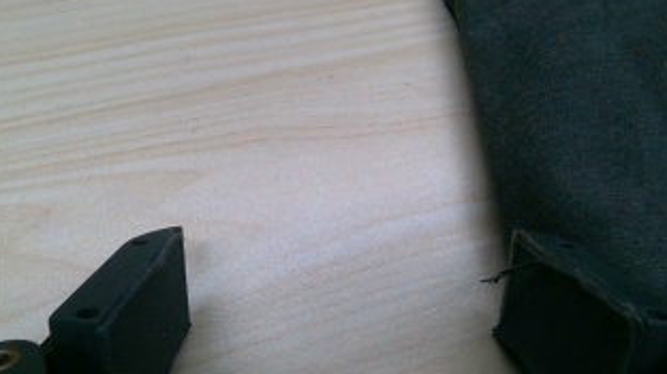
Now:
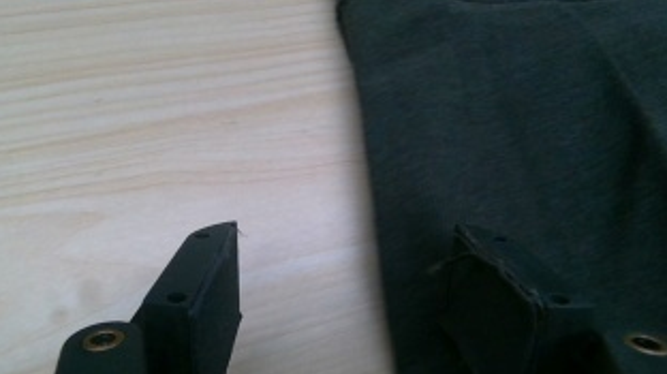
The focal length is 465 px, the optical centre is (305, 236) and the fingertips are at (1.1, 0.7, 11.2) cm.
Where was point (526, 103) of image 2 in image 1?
[659, 43]
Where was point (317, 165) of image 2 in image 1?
[426, 118]
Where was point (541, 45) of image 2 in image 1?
out of view
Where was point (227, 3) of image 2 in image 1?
out of view
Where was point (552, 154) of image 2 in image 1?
out of view
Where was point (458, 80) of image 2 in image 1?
[579, 17]
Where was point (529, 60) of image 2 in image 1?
out of view
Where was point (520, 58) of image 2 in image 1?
out of view
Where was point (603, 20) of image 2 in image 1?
out of view
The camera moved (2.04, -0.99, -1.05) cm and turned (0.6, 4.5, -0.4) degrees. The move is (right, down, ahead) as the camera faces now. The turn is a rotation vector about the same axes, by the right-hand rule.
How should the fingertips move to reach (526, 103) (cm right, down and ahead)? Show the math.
Same point in image 1: (659, 43)
Lens distortion: small
Without the rotation = (659, 43) rotated by (-0.6, -4.5, 0.4) degrees = (604, 61)
Parallax in x = 604 - 526 = 78 px
Pixels from centre = 604 - 305 = 299 px
Depth = (focal length × move right - pixels from centre × move ahead) / parallax = (465 × 2.04 - 299 × (-1.05)) / 78 = (948.6 - (-313.95)) / 78 = 1262.55 / 78 = 16.2 cm
Right of the camera = (x - centre x) × depth / focal length = (526 - 305) × 16.2 / 465 = 7.7 cm
Down from the camera = (y - centre y) × depth / focal length = (103 - 236) × 16.2 / 465 = -4.6 cm
Offset = (right, down, depth) - fingertips = (7.7, -4.6, 16.2) - (1.1, 0.7, 11.2) = (6.6, -5.3, 5.0) cm
Between the fingers? no
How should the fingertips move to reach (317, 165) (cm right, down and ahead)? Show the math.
Same point in image 1: (426, 118)
Lens distortion: small
Without the rotation = (426, 118) rotated by (-0.6, -4.5, 0.4) degrees = (388, 126)
Parallax in x = 388 - 317 = 71 px
Pixels from centre = 388 - 305 = 83 px
Depth = (focal length × move right - pixels from centre × move ahead) / parallax = (465 × 2.04 - 83 × (-1.05)) / 71 = (948.6 - (-87.15)) / 71 = 1035.75 / 71 = 14.6 cm
Right of the camera = (x - centre x) × depth / focal length = (317 - 305) × 14.6 / 465 = 0.4 cm
Down from the camera = (y - centre y) × depth / focal length = (165 - 236) × 14.6 / 465 = -2.2 cm
Offset = (right, down, depth) - fingertips = (0.4, -2.2, 14.6) - (1.1, 0.7, 11.2) = (-0.7, -2.9, 3.4) cm
Between the fingers? no
